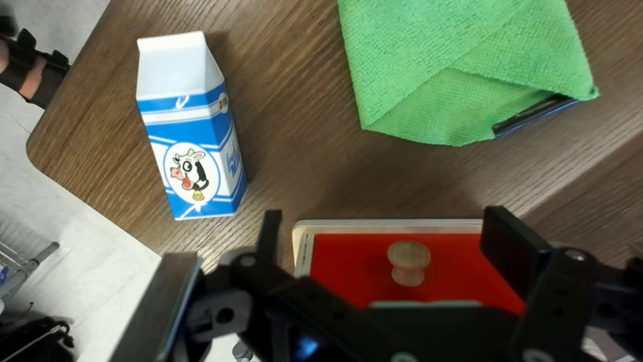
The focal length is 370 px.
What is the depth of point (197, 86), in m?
0.20
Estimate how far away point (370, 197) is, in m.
0.26
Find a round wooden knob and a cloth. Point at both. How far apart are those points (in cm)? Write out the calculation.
Round wooden knob: pixel (409, 272), depth ≈ 19.8 cm
Cloth: pixel (458, 61), depth ≈ 20.9 cm
Offset across the image ≈ 12.1 cm
Depth offset = 20.9 - 19.8 = 1.1 cm
Distance = sqrt(offset across the image^2 + depth offset^2) = sqrt(12.1^2 + 1.1^2) = 12.1 cm
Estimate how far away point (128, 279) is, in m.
1.26
